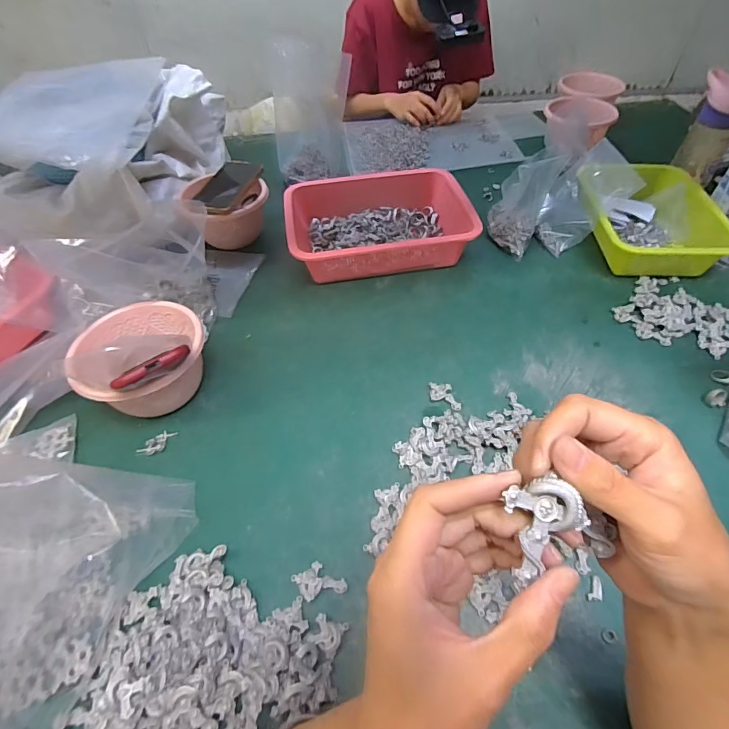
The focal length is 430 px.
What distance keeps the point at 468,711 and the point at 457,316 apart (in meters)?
0.509

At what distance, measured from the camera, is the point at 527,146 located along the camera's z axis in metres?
0.988

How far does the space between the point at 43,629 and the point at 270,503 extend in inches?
8.28

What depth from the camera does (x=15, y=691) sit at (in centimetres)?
37.1

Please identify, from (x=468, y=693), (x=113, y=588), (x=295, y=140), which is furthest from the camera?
(x=295, y=140)

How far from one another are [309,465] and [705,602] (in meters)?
0.381

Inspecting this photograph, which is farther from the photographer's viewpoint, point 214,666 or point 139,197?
point 139,197

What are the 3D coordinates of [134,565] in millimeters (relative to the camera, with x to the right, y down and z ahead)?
(-225, 196, 434)

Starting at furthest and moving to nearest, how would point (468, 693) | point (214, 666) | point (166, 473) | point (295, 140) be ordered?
1. point (295, 140)
2. point (166, 473)
3. point (214, 666)
4. point (468, 693)

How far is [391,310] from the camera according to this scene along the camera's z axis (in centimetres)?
64.6

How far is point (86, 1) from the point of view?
5.344 ft

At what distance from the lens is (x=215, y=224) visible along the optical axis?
0.715 m

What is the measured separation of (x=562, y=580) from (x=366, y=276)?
0.608 meters

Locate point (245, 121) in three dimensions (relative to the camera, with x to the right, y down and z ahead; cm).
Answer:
(-49.4, -101.2, 175.8)

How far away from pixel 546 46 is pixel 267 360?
213.3 cm

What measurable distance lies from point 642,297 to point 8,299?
88.5 centimetres

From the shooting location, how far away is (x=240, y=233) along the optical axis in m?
0.745

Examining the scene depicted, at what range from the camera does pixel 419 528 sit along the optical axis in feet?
0.583

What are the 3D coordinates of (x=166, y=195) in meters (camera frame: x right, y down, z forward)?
(-0.335, -0.288, 0.727)

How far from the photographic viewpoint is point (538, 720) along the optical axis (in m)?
0.350

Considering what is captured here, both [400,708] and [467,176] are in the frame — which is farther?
[467,176]

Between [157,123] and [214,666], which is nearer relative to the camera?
[214,666]

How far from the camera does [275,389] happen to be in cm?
57.2
